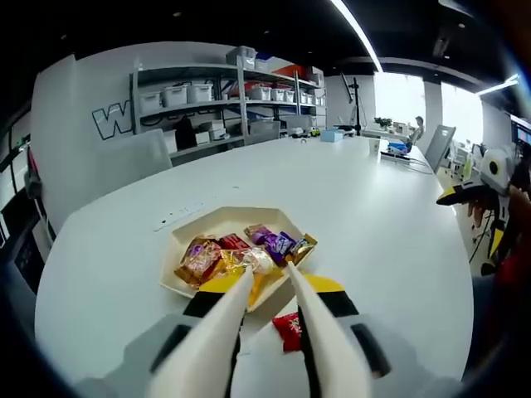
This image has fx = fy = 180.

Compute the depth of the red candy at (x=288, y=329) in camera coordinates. 0.130 m.
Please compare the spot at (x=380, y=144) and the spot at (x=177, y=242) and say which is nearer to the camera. The spot at (x=177, y=242).
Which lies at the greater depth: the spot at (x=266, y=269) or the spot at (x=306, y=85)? The spot at (x=306, y=85).
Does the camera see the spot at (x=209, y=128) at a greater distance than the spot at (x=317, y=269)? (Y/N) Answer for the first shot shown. Y.
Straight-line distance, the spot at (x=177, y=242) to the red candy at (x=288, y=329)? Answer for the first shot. 0.213 m.
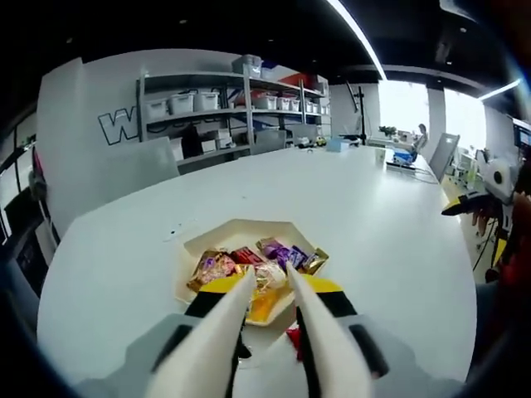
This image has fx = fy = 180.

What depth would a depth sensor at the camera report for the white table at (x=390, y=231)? 0.289 m.
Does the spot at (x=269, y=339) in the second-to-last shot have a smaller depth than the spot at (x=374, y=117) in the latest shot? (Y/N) Y.
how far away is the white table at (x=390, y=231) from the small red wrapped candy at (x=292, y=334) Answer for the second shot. 0.277 m.
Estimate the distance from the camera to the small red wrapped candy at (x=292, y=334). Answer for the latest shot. 0.139 m.
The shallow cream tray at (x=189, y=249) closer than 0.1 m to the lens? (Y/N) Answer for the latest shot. N.
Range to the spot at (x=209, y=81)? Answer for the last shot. 2.042 m.
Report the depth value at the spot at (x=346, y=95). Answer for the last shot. 4.389 m.
